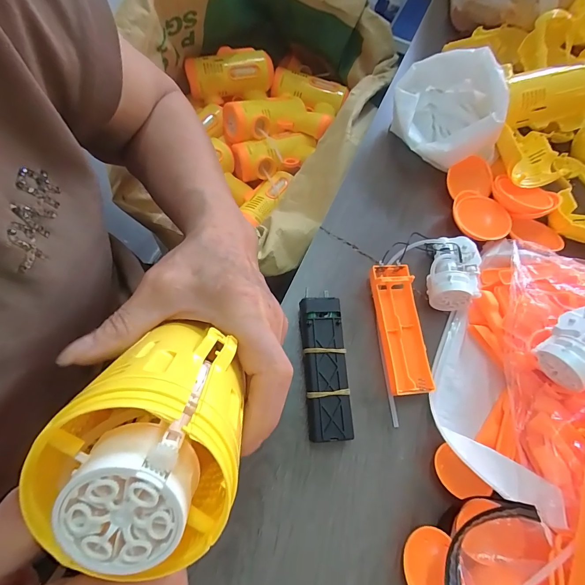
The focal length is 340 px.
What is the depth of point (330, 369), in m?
0.26
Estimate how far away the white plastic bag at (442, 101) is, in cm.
36.5
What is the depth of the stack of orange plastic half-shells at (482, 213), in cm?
34.9
